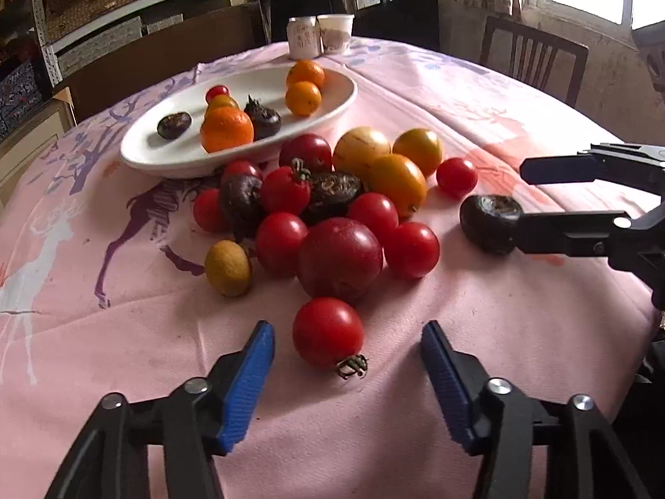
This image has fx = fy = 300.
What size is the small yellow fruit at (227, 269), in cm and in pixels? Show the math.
Physical size ≈ 2.9 cm
Opposite edges: (227, 240), (227, 296)
Size in pixels = 296 - 240 = 56 px
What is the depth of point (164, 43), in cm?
83.1
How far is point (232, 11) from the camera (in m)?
0.887
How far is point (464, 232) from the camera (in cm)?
17.1
